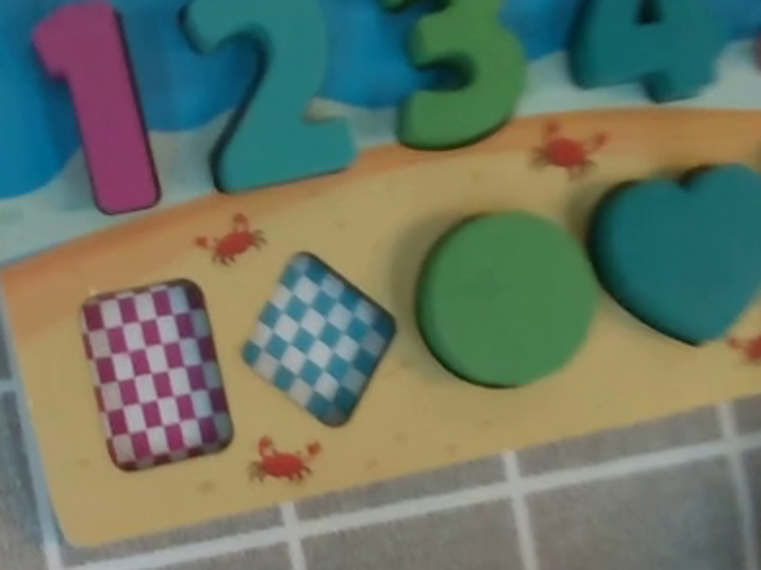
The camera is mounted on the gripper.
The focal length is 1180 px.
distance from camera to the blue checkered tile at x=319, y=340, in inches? 9.4 in
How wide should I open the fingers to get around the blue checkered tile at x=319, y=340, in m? 0.025 m
